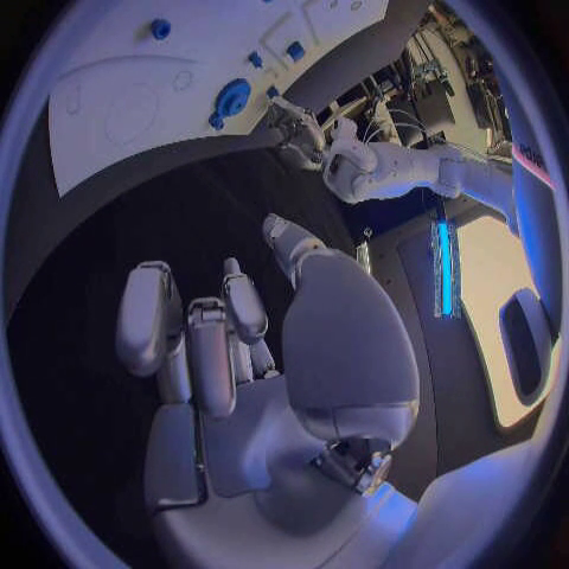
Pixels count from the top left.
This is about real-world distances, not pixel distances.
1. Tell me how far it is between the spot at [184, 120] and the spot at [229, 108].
About 6.9 cm.
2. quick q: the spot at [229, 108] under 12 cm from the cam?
No.
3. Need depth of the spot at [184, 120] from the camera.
About 15.4 cm.
